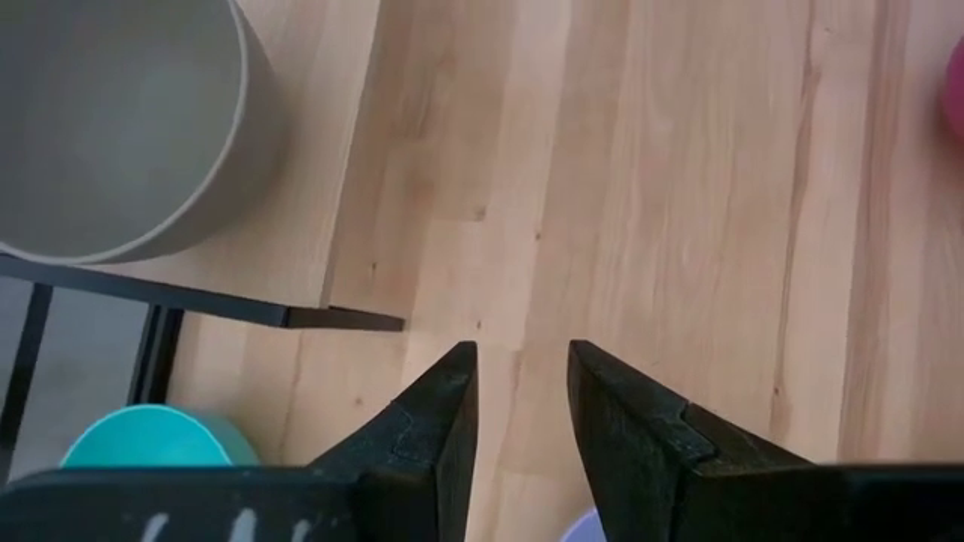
Question: For alignment with the olive-grey bowl at (142, 122), how much vertical motion in the tool frame does the gripper need, in millimeters?
Answer: Up: 44 mm.

Question: Are my finger tips less than 300 mm off from the cyan-blue bowl at (148, 435)? Answer yes or no.
Answer: No.

Question: how far forward must the claw go to be level with the olive-grey bowl at (142, 122)
Use millimeters.
Answer: About 172 mm.

Question: The olive-grey bowl at (142, 122) sits on which side of the fingers, left or right?
Answer: Left.

